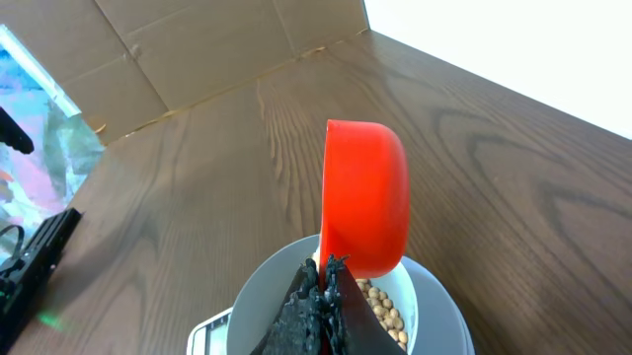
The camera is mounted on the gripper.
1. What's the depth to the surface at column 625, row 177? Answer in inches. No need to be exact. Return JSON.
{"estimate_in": 11}
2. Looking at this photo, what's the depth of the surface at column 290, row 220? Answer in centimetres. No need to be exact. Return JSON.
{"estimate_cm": 39}
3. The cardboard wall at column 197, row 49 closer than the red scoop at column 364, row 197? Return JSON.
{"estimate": false}
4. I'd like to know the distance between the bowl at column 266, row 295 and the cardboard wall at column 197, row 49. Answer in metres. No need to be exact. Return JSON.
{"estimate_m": 0.76}
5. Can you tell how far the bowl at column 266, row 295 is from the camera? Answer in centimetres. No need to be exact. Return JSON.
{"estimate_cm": 23}
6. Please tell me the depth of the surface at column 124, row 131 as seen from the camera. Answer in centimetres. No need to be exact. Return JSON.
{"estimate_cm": 89}
